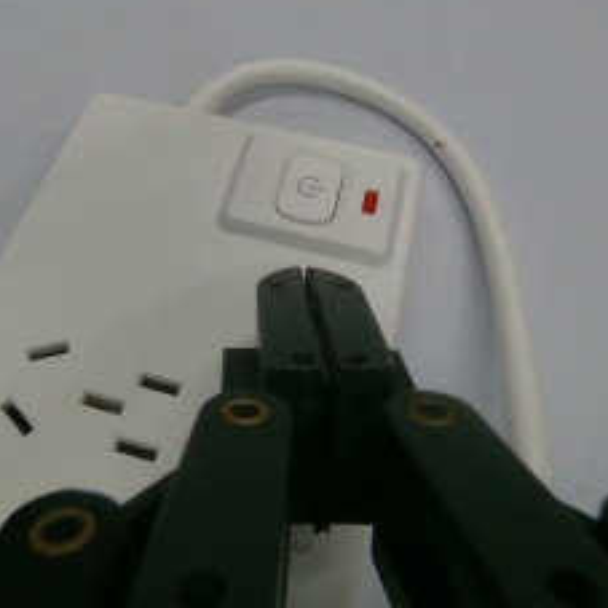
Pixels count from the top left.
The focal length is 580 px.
Suppose the power strip and a cup placed at the exact middle of the image trade positions. Which way does the power strip travel, right or left?
right
If the power strip were moved halfway toward the switch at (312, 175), would it then be left of the switch in the camera's view?
yes
